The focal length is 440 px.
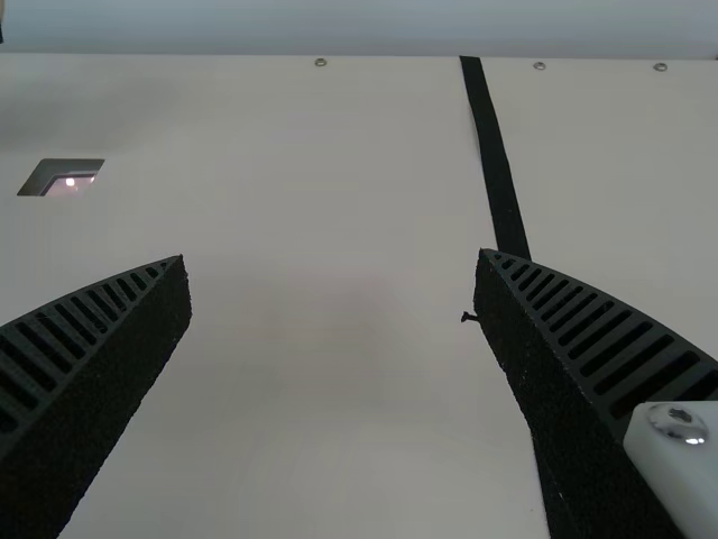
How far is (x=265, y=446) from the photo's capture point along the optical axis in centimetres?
25.9

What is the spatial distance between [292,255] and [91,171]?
8.70 inches

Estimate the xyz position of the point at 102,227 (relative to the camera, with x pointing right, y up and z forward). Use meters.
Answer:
(-0.214, 0.035, 0.364)

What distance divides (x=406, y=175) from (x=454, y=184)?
0.044m

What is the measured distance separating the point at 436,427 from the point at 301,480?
0.085 metres

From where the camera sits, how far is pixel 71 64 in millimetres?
521

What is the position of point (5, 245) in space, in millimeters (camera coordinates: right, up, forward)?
(-287, 19, 352)

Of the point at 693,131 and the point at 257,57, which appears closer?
the point at 693,131

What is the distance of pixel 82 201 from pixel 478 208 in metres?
0.344

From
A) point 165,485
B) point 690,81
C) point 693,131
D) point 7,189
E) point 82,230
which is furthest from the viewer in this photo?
point 690,81

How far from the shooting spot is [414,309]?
315mm

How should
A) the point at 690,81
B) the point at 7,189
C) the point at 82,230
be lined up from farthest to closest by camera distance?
the point at 690,81 → the point at 7,189 → the point at 82,230

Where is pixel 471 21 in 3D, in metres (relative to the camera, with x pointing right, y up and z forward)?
(0.135, 0.299, 0.528)

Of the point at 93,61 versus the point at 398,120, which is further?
the point at 93,61

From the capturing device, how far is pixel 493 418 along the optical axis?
10.55 inches

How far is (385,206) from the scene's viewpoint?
0.377 m

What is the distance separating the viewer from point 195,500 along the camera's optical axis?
0.242m

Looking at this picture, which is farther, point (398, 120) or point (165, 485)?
point (398, 120)

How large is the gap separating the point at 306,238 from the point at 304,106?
18.5 cm

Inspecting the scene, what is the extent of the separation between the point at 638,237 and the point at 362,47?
15.47 inches

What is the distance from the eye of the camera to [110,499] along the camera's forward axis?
24.2 cm

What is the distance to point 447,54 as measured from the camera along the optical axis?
1.830 feet

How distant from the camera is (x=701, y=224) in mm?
363
